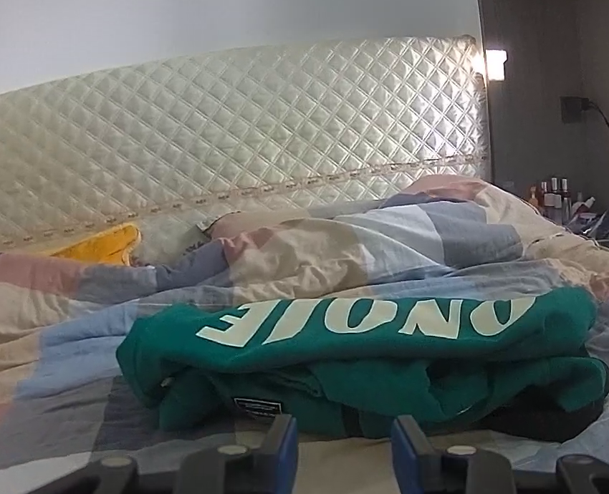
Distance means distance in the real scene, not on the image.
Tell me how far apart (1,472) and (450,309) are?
1.562 ft

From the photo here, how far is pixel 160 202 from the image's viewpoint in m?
1.226

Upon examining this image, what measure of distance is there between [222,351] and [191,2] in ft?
3.562

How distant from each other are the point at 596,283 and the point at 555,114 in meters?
0.903

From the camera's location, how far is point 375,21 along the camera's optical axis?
1346 mm

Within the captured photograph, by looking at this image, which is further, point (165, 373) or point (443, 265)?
point (443, 265)

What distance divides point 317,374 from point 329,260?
43.7 centimetres

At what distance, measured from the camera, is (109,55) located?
4.011 ft

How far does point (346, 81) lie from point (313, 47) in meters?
0.119

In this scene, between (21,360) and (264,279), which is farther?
(264,279)

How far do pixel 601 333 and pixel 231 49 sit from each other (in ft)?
3.331

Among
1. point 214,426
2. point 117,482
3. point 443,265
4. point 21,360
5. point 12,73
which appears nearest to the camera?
point 117,482

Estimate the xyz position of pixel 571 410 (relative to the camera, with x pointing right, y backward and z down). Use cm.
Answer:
(23.9, -42.2, 14.3)

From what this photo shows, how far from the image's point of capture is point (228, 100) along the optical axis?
123.0 centimetres

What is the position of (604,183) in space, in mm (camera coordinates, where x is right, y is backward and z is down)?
(918, -1468, -218)

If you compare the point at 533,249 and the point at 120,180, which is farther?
the point at 120,180

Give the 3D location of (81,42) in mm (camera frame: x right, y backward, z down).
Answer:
(-566, -1205, -526)

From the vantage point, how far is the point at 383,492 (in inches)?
14.81

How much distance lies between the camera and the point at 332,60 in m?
1.265

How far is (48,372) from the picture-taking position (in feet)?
2.106

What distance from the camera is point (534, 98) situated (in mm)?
1438

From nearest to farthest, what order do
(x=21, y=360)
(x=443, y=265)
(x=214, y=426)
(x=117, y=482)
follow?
(x=117, y=482)
(x=214, y=426)
(x=21, y=360)
(x=443, y=265)

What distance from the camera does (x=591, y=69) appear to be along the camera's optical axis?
1.410m
